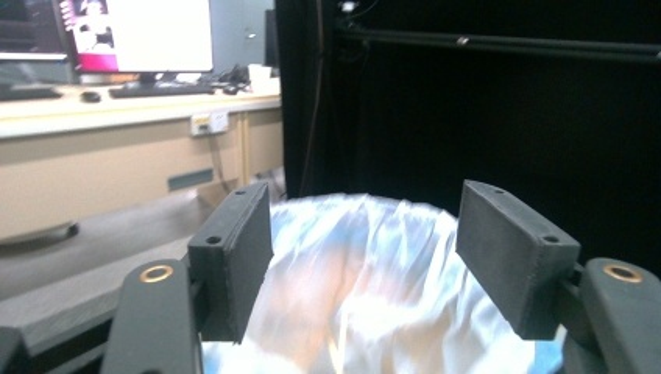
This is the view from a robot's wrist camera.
Q: Find the crumpled liner and give the pixel. Return JSON.
A: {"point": [367, 264]}
Q: Camera distance of pixel (251, 35)? Use inches. Return JSON.
A: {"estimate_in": 187.5}
Q: Report the depth value at pixel (443, 204). Use inches. Return JSON.
A: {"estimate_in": 51.1}
Q: desk visible? Return JSON.
A: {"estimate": true}
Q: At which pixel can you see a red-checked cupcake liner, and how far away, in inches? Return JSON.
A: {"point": null, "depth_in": null}
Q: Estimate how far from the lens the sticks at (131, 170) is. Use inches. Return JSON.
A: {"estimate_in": null}
